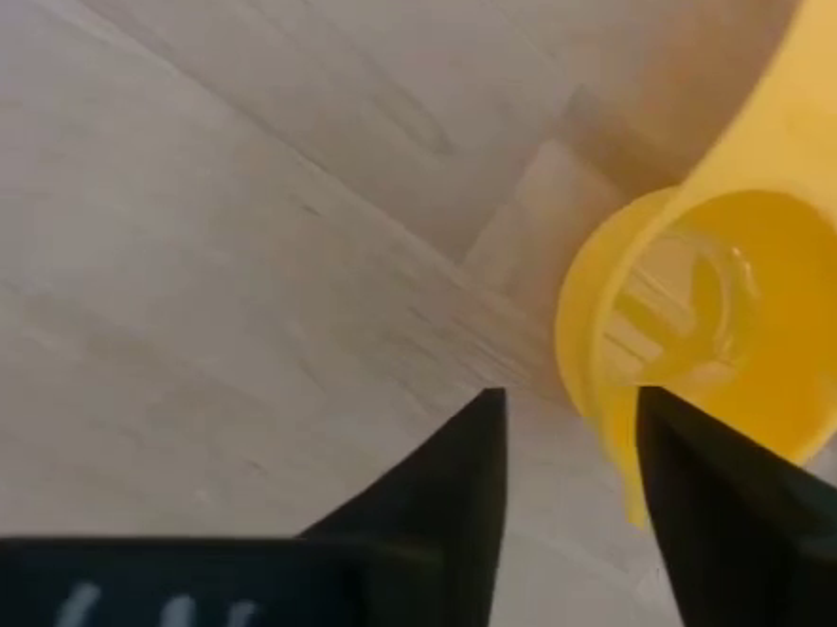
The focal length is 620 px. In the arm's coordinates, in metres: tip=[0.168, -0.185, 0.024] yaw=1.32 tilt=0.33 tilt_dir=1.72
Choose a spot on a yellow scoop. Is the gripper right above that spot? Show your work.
Yellow scoop: at (720, 302)
Where the gripper would land: (527, 370)
Gap right in the image ~ 0.038 m
Gap up in the image ~ 0.015 m
Image right, in the arm's axes = (cos(yaw), sin(yaw)) = (cos(1.32), sin(1.32)) = (0.248, 0.969)
Image up, in the arm's axes = (-sin(yaw), cos(yaw)) = (-0.969, 0.248)
Move = gap right * image right + gap up * image up = 0.038 * (0.248, 0.969) + 0.015 * (-0.969, 0.248) = (-0.005, 0.041) m
Goal = tip + move = (0.168, -0.185) + (-0.005, 0.041) = (0.163, -0.144) m
Length of the move = sqrt((-0.005)**2 + 0.041**2) = 0.041 m
Lined up (within 0.02 m)? 0.041 >= 0.02, so no
